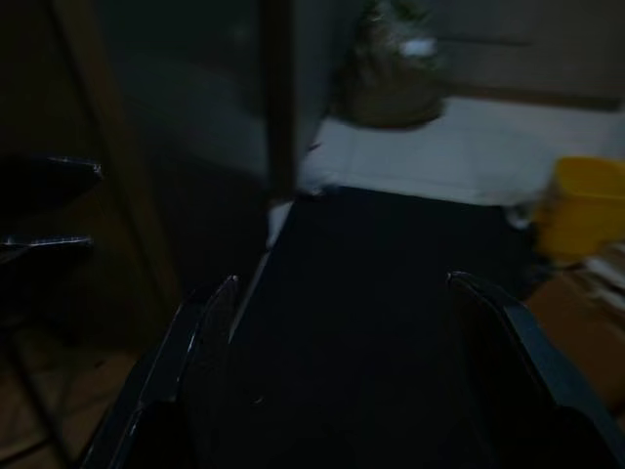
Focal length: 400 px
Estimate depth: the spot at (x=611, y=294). Close to 73.2 cm.
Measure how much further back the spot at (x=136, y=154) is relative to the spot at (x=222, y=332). The spot at (x=136, y=154) is 50.3 cm farther back.
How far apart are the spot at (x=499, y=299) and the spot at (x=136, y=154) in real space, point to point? Roughly 61.0 cm.
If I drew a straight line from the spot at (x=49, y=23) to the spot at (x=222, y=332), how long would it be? Best guess: 51.9 cm.
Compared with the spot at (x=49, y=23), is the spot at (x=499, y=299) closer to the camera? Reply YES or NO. YES
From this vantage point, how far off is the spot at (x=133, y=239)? Its depth is about 67.5 cm.
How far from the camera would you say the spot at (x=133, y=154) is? Depth: 59.1 cm.
